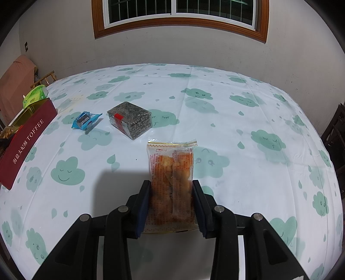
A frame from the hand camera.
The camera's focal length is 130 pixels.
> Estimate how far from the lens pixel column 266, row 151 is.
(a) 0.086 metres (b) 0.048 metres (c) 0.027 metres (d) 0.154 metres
d
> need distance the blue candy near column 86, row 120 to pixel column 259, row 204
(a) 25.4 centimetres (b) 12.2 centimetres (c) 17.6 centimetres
a
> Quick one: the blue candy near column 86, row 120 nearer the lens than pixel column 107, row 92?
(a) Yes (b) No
a
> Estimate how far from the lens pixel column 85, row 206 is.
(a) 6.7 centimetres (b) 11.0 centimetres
b
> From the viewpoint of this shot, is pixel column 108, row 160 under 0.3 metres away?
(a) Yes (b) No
a
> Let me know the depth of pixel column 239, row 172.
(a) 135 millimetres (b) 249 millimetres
a
